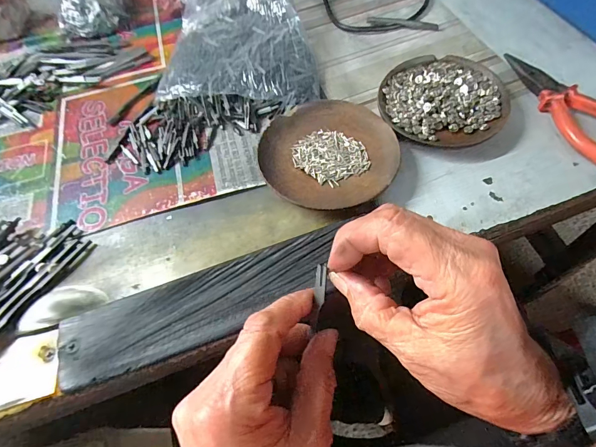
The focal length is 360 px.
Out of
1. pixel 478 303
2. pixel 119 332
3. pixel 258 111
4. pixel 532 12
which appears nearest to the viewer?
pixel 478 303

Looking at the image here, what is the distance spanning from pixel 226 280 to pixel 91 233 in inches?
4.98

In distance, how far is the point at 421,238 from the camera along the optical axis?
138mm

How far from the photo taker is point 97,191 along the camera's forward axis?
0.33 m

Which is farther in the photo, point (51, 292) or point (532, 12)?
point (532, 12)

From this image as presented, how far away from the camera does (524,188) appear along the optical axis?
271 millimetres

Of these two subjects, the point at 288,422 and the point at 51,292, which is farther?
the point at 51,292

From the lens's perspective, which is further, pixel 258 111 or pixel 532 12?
pixel 532 12

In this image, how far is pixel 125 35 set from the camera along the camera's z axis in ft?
1.43

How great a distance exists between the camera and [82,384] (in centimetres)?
23.7

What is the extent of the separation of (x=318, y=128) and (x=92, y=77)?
0.26 m

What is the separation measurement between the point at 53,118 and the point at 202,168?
0.18 meters

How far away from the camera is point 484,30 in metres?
0.38

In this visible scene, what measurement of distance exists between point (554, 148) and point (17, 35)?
60.2cm

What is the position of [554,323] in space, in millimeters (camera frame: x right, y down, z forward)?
(651, 253, 836)

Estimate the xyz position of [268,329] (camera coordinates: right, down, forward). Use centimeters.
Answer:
(-1.3, 4.8, 16.4)

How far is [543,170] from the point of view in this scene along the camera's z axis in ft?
0.91

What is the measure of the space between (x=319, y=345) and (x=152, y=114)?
284 millimetres

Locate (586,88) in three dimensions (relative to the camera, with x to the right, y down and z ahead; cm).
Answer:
(28.3, -13.2, 32.0)

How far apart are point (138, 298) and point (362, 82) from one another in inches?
11.02

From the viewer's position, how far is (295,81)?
13.59 inches

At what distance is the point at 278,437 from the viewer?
0.15 meters

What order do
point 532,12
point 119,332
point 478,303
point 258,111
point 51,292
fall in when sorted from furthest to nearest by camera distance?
1. point 532,12
2. point 258,111
3. point 51,292
4. point 119,332
5. point 478,303
